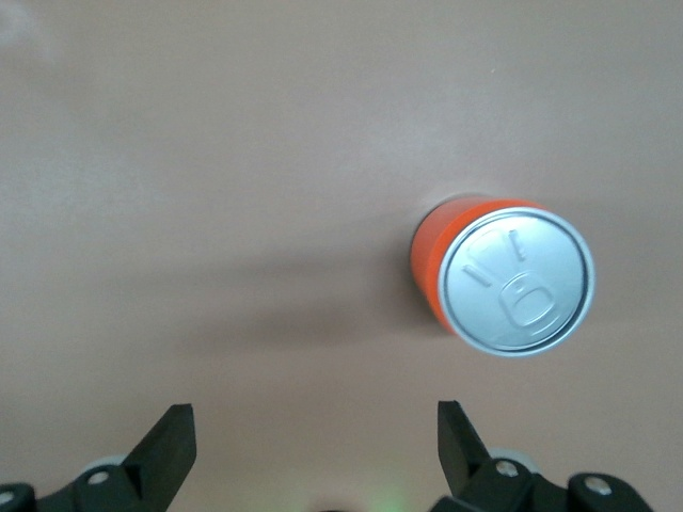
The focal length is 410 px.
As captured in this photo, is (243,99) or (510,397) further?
(510,397)

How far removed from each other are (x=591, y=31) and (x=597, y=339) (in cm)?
45.8

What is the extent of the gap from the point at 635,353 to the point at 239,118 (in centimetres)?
72.0

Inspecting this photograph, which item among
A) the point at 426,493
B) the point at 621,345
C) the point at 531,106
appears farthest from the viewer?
the point at 426,493

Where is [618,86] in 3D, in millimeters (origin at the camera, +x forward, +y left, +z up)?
(588, -394, 246)

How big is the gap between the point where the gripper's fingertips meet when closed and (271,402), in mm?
580

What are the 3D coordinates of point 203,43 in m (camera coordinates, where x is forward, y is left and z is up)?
(0.616, 0.212, 0.323)

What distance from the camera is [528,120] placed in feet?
1.979

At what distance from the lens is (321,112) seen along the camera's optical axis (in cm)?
62.0

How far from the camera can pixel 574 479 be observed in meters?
0.105

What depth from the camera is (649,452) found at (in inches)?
26.37

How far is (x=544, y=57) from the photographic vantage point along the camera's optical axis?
58.8 centimetres

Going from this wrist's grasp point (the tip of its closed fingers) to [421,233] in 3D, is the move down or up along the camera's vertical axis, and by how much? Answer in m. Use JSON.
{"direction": "up", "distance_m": 0.095}

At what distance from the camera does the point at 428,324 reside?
663 millimetres

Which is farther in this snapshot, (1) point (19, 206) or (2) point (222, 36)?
(1) point (19, 206)

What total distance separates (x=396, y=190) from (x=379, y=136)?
8.5cm

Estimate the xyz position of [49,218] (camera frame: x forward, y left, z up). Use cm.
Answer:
(67.3, 48.5, 6.5)

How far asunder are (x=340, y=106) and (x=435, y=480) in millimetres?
638

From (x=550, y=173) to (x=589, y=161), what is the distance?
2.31 inches

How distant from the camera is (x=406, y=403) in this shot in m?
0.686

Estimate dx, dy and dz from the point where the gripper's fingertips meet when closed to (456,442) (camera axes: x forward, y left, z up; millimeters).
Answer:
(-38, -45, 3)

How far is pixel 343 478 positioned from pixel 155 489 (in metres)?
0.678

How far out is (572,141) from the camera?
0.604 m

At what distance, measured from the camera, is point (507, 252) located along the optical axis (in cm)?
43.7

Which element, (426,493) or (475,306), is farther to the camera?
(426,493)

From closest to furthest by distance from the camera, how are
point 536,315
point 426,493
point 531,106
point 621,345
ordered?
point 536,315
point 531,106
point 621,345
point 426,493

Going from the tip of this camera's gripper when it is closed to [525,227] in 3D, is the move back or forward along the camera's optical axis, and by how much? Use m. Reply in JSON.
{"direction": "forward", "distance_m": 0.269}
